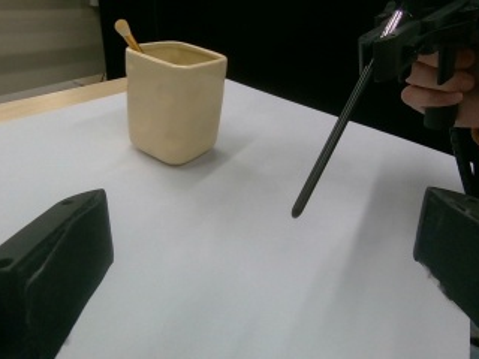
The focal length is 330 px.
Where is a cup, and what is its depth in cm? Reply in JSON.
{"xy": [175, 72], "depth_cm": 29.2}
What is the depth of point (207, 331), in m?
0.20
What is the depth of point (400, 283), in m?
0.26
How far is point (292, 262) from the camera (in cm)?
26.4
